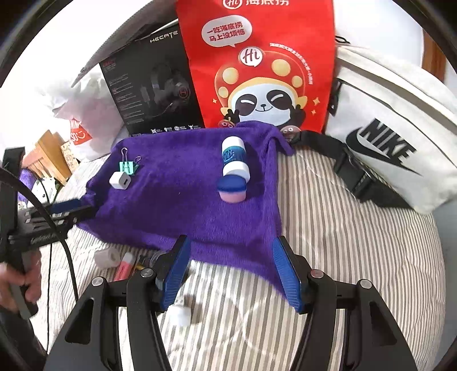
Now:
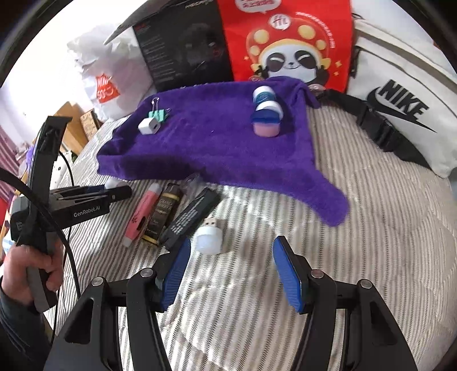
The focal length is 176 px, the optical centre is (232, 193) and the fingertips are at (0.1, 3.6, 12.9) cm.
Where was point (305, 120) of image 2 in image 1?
[276, 177]
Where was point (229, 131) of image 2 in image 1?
[197, 191]
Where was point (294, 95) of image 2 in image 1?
[265, 145]
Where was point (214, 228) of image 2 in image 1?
[183, 307]
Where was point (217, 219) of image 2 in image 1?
[186, 295]
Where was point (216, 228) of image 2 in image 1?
[184, 306]
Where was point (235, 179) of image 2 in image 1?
[199, 258]
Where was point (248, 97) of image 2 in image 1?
[217, 147]
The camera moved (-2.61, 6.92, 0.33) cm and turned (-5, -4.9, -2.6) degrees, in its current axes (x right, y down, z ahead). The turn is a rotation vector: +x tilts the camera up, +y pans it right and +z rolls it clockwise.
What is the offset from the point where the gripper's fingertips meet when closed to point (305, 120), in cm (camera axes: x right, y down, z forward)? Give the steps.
In image 1: (276, 177)
Lens distortion: too large to triangulate
Depth: about 19.2 cm
Right of the camera: about 9.2 cm
Down from the camera: about -9.2 cm
Offset = (right, down, depth) - fingertips = (9.2, -9.2, 19.2) - (0.1, 3.6, 12.9) = (9.1, -12.8, 6.3) cm
Would the fingertips close on that exact spot? no
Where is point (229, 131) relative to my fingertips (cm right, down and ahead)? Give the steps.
In image 1: (197, 191)
Lens distortion: too large to triangulate
Depth: about 24.9 cm
Right of the camera: about -0.3 cm
Down from the camera: about -9.3 cm
Offset = (right, down, depth) - fingertips = (-0.3, -9.3, 24.9) - (0.1, 3.6, 12.9) = (-0.4, -12.9, 12.0) cm
Would the fingertips close on that exact spot? no
